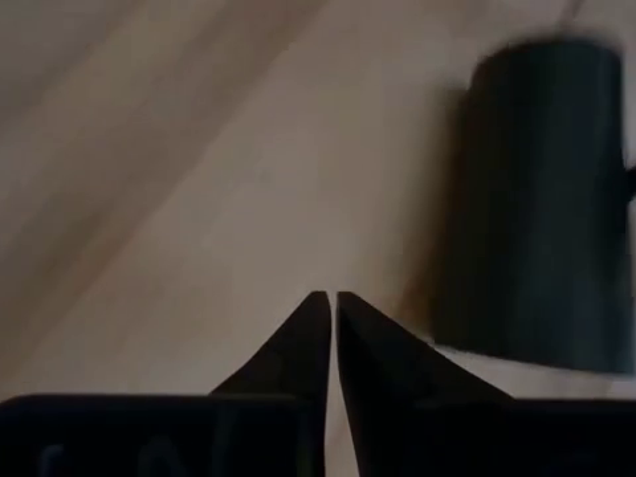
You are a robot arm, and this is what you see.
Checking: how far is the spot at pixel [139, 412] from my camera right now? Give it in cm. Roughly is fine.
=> 3cm
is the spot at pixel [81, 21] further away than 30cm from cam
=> nope
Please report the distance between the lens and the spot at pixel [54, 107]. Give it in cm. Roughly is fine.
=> 13cm
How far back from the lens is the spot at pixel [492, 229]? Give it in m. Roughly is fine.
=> 0.15m
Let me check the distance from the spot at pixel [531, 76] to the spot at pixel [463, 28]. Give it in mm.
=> 76mm
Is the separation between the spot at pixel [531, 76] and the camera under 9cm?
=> nope
